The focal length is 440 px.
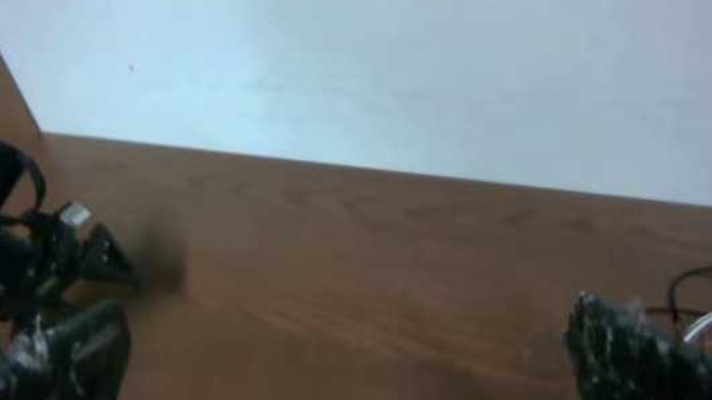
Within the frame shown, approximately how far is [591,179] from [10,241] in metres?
0.727

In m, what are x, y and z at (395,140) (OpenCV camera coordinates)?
(0.065, -0.097, 0.717)

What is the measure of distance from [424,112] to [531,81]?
15.7cm

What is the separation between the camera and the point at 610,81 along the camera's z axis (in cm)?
57.4

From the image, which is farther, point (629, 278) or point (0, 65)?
point (0, 65)

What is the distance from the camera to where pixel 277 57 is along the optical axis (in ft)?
2.295

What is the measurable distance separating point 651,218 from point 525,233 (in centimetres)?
17.8

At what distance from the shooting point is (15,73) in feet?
3.006

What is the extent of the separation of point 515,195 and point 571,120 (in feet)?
0.438

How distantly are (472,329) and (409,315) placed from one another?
70 mm

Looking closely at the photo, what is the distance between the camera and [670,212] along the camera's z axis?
622 millimetres

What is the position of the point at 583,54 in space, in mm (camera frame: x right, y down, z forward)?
(293, -188, 566)

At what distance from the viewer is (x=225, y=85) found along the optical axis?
0.759 metres

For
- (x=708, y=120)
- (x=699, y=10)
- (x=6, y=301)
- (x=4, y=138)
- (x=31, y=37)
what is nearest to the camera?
(x=6, y=301)

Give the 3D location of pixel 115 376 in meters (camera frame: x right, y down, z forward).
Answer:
(-0.050, 0.037, 0.090)

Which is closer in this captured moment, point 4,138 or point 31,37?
point 31,37

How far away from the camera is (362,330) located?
496 mm

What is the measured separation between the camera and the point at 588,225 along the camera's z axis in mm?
612

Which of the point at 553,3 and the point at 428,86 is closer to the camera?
the point at 553,3

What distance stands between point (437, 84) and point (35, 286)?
554 mm

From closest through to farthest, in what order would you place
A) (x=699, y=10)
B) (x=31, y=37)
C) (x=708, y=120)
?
(x=699, y=10)
(x=708, y=120)
(x=31, y=37)

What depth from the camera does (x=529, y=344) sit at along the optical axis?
470 mm

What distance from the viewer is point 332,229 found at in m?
0.640
